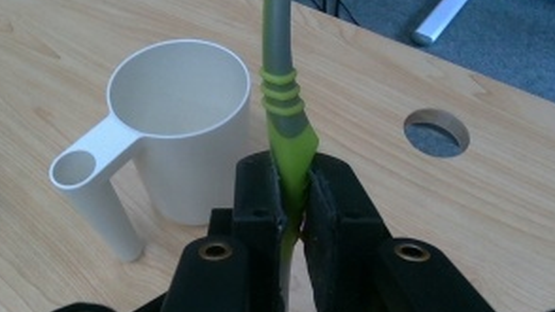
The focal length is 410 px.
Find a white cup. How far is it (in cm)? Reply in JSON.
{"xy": [174, 125], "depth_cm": 27.3}
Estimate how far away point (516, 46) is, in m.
1.219
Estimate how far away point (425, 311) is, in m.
0.058
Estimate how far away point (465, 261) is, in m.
0.258
